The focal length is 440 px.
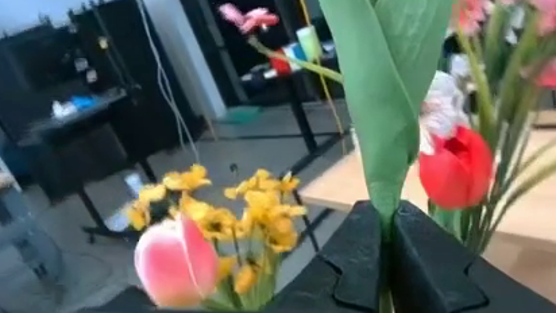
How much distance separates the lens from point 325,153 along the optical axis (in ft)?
10.316

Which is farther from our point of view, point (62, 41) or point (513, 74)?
point (62, 41)

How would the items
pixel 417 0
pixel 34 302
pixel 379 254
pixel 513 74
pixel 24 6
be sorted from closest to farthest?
pixel 379 254, pixel 417 0, pixel 513 74, pixel 34 302, pixel 24 6

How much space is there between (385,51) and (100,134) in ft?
11.396

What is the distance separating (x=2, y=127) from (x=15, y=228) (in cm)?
78.2

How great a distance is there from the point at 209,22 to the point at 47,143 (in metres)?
1.828

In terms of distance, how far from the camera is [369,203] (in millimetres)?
97

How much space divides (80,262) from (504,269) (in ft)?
10.321

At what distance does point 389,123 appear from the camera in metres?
0.098

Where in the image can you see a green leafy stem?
(377,58)

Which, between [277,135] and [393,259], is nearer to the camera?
[393,259]

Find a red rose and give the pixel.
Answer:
(456, 167)

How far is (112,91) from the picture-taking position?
128.10 inches

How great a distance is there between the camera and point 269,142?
12.672 feet

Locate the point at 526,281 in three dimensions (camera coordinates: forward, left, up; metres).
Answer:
(0.484, -0.291, -0.147)

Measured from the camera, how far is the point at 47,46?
301.6 centimetres

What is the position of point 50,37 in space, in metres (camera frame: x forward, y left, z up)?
(3.025, 1.487, 0.791)

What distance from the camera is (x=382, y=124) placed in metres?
0.098

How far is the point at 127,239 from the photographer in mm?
3205

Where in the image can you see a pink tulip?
(176, 261)
